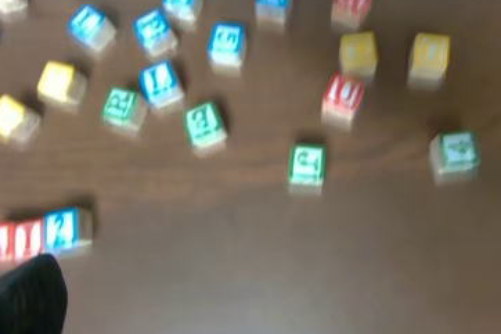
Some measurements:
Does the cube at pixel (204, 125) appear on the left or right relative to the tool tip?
From the hand's current position, the cube at pixel (204, 125) is to the left.
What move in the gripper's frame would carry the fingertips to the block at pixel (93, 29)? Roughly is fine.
Using the gripper's own axes, the move from the fingertips to the block at pixel (93, 29) is 0.19 m left, 0.03 m down and 0.37 m forward.
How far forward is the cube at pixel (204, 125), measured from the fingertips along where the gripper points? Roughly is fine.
The remaining forward travel before the fingers are even with the cube at pixel (204, 125) is 0.29 m.
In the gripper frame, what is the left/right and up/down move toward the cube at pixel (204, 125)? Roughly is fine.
The sideways and vertical offset from the gripper's axis to the cube at pixel (204, 125) is 0.07 m left and 0.10 m down.
